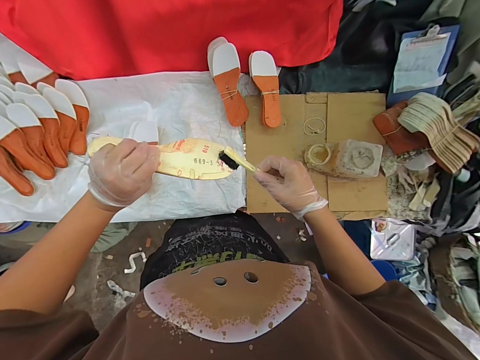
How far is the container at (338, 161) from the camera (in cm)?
67.4
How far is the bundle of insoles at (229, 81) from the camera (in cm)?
66.7
